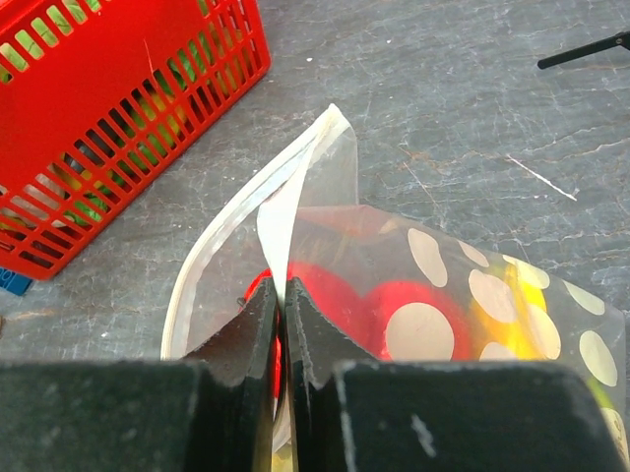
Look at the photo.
Give the depth of the blue brick @ (13, 284) relative to the camera.
A) 46.8 cm B) 25.1 cm
-> A) 46.8 cm
Determine the left-right offset of the blue brick @ (13, 284) from the fingertips.
A) left: 30.0 cm B) right: 30.0 cm
-> A) left: 30.0 cm
